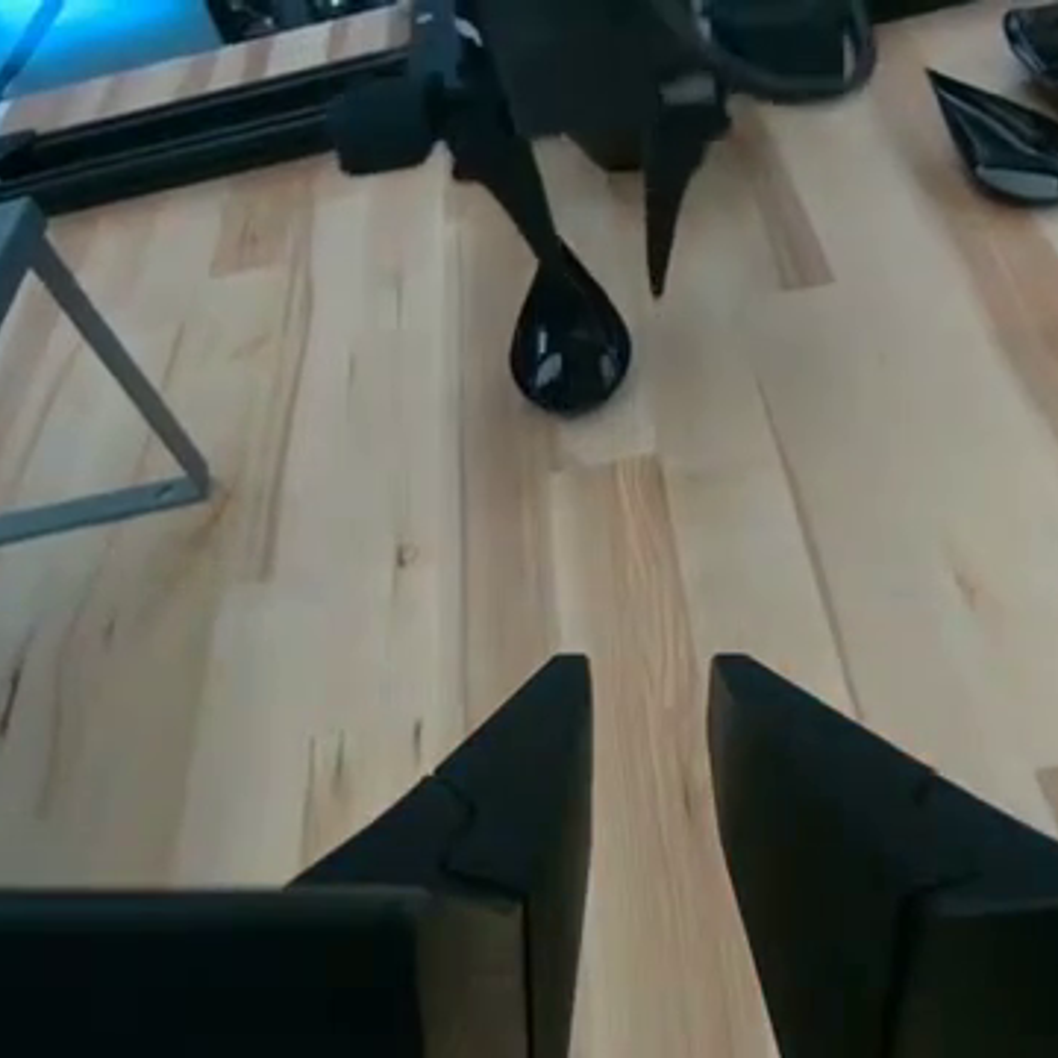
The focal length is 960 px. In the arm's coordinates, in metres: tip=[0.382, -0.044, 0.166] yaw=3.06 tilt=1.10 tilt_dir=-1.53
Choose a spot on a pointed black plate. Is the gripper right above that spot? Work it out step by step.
Pointed black plate: at (1021, 151)
Spot straight below the gripper: below the image
Gap right in the image ≈ 0.159 m
Gap up in the image ≈ 0.346 m
Image right, in the arm's axes = (cos(yaw), sin(yaw)) = (cos(3.06), sin(3.06)) = (-0.997, 0.082)
Image up, in the arm's axes = (-sin(yaw), cos(yaw)) = (-0.082, -0.997)
Move = gap right × image right + gap up × image up = 0.159 × (-0.997, 0.082) + 0.346 × (-0.082, -0.997) = (-0.187, -0.332) m
Target = tip + move = (0.382, -0.044) + (-0.187, -0.332) = (0.195, -0.376) m
Distance to move = √((-0.187)² + (-0.332)²) = 0.381 m
Lined up (within 0.02 m)? 0.381 ≥ 0.02, so no
